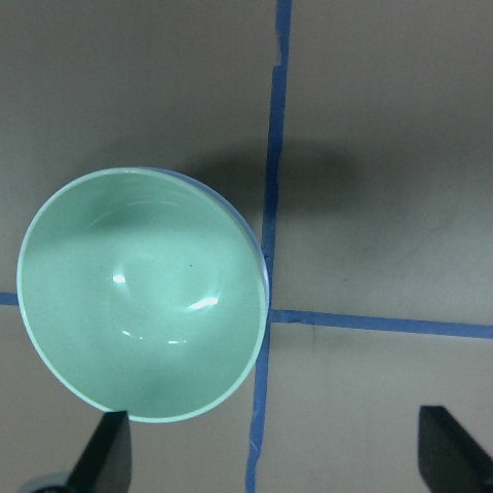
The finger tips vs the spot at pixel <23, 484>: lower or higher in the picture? higher
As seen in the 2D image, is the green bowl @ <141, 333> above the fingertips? yes
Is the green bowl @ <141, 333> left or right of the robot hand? left
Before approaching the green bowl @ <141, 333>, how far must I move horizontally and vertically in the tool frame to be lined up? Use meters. left: 0.081, then down: 0.024
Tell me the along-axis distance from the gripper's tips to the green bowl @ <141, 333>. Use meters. 0.180
